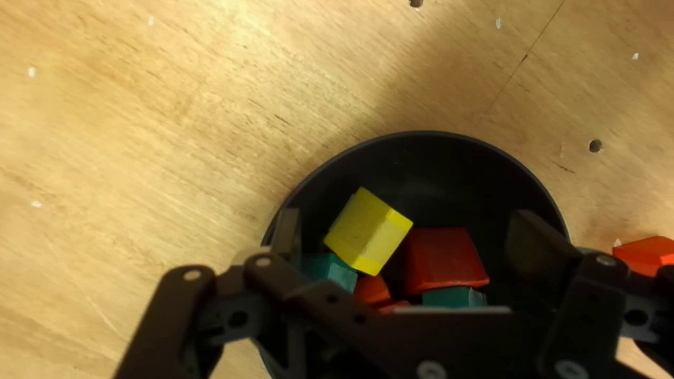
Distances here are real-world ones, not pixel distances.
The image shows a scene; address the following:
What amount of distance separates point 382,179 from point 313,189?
5.9cm

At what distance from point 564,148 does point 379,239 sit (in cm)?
15.2

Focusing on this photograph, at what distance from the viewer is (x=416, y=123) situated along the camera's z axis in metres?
0.252

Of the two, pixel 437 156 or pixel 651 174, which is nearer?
pixel 437 156

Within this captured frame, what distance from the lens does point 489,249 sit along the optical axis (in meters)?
0.252

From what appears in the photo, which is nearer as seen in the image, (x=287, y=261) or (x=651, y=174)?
(x=287, y=261)

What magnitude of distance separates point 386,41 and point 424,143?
8.3cm

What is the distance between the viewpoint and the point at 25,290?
0.785 feet

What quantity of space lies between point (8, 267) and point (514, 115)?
0.335 metres

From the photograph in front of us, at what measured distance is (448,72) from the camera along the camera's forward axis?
0.819ft

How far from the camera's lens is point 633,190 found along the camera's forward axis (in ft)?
0.913

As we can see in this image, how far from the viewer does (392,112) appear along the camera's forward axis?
0.249 meters

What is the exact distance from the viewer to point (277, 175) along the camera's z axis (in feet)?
0.810

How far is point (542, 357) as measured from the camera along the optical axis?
72 millimetres

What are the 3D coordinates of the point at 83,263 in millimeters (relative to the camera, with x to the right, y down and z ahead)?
(-159, 45, 241)

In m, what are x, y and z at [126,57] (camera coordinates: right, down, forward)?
(-0.124, -0.079, 0.226)

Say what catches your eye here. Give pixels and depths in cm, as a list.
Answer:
- yellow block (368, 232): 21.8 cm
- red block (445, 258): 23.9 cm

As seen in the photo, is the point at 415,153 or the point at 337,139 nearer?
the point at 415,153
